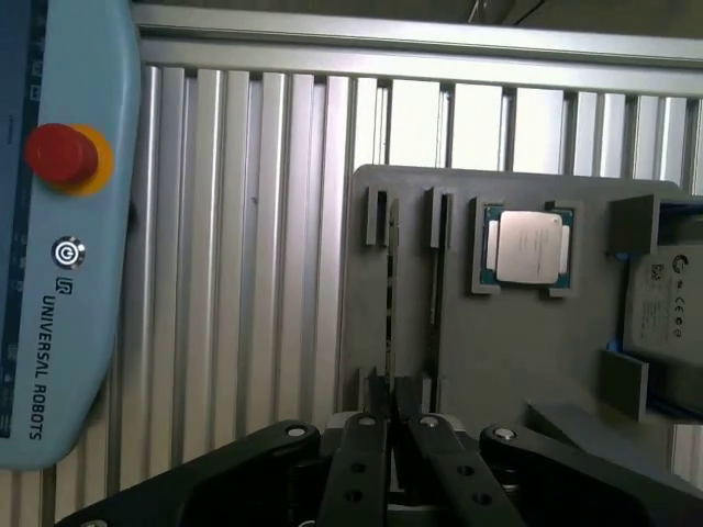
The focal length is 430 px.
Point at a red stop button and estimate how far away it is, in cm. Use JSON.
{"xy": [62, 156], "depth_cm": 20.7}
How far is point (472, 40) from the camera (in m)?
0.271
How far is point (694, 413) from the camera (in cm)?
21.2
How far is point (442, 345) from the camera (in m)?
0.246
